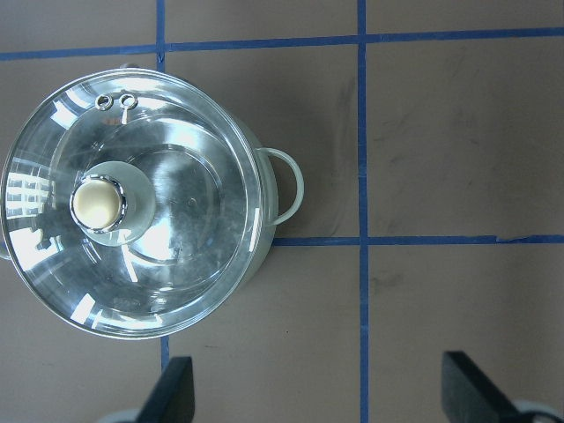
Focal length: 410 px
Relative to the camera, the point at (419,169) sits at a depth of 47.3 centimeters.
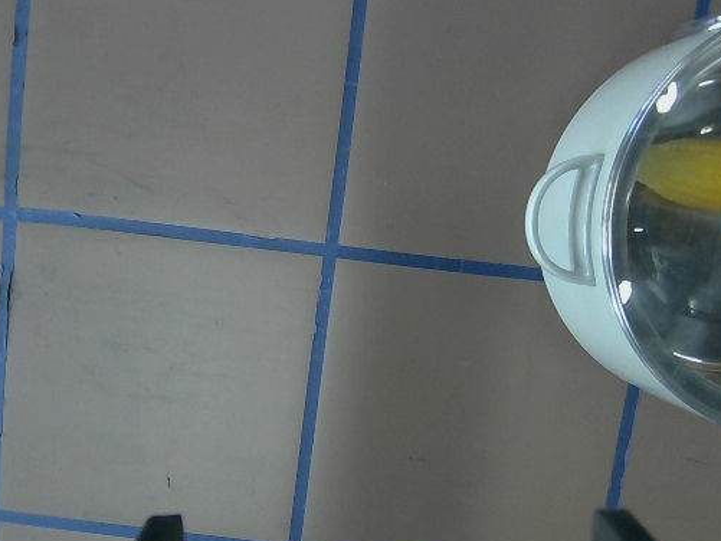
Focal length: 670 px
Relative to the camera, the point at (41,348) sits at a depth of 49.4 centimeters.
